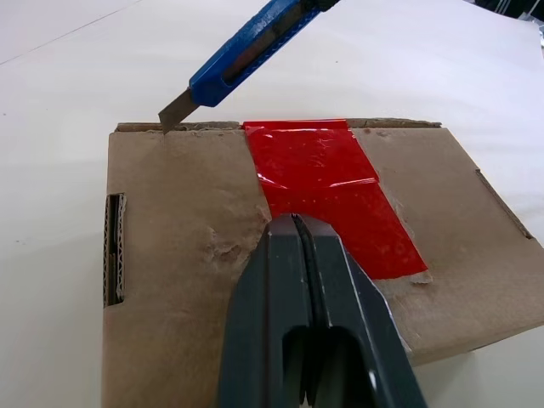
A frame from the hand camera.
front-most of pixel (190, 168), pixel (217, 303)	pixel (217, 303)
pixel (129, 305) distance from lens (inches)	3.3
pixel (205, 308) depth (inches)	3.4
